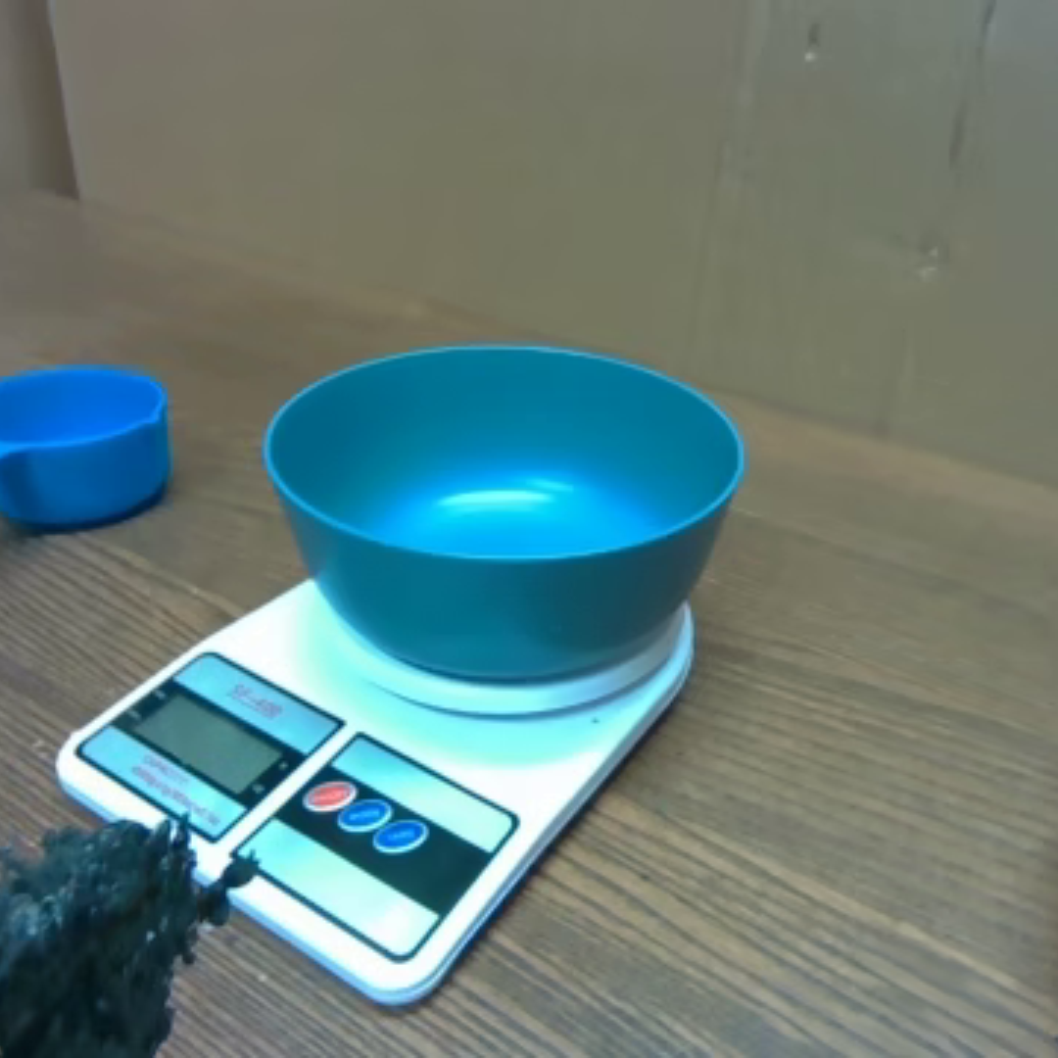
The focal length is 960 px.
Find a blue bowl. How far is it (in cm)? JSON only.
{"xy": [506, 480], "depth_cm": 42.0}
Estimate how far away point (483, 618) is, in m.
0.288
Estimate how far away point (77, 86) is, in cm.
87.1
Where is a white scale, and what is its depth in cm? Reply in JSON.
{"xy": [395, 780], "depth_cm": 30.5}
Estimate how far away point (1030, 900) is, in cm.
31.5
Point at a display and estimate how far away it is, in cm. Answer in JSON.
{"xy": [213, 745], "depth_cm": 31.2}
